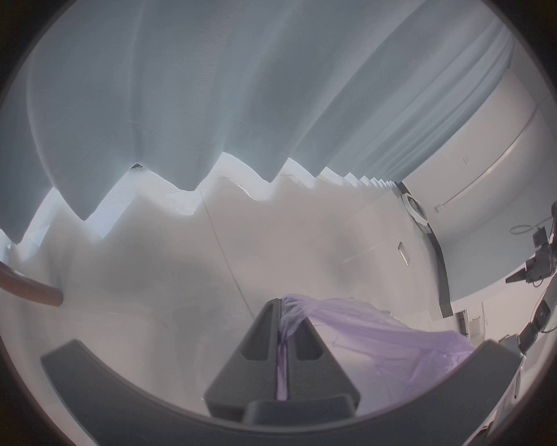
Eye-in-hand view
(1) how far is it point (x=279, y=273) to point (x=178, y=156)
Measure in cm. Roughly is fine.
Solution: 27 cm
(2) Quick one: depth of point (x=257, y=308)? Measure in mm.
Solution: 233 mm
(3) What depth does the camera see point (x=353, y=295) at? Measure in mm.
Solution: 347 mm
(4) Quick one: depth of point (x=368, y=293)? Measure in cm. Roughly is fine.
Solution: 38 cm
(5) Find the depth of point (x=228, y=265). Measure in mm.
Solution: 251 mm
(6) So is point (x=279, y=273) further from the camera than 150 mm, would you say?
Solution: Yes
